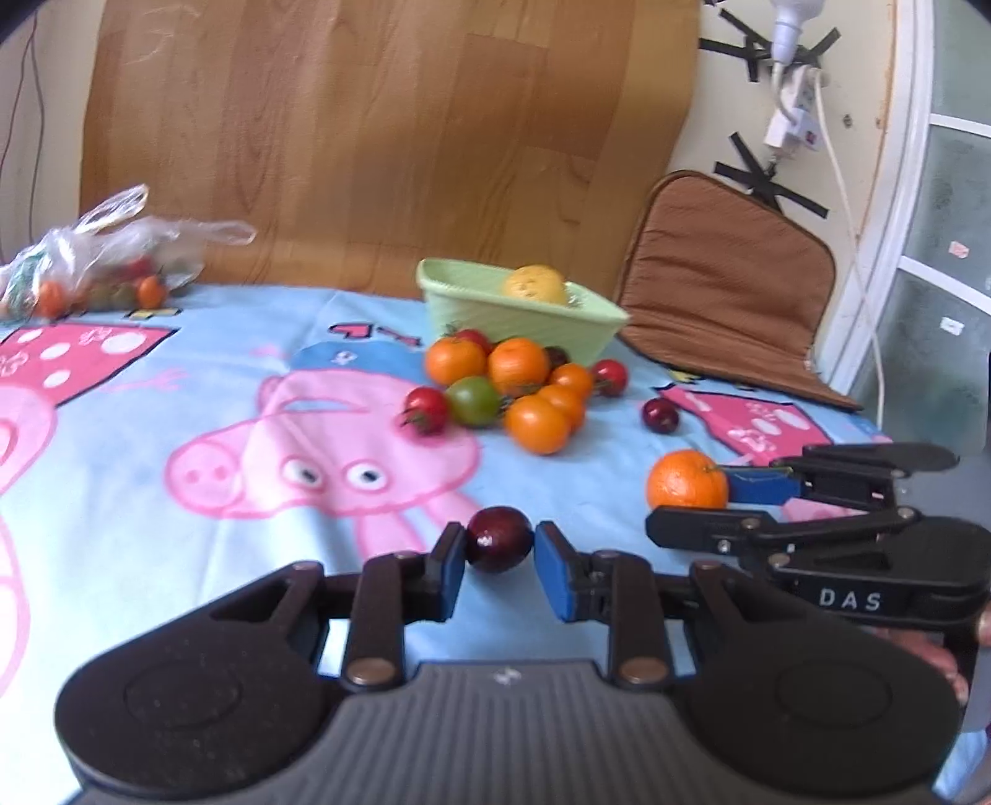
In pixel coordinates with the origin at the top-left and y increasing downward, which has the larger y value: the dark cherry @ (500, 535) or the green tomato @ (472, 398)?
the dark cherry
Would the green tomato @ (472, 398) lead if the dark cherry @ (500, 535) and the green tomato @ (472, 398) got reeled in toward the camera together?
no
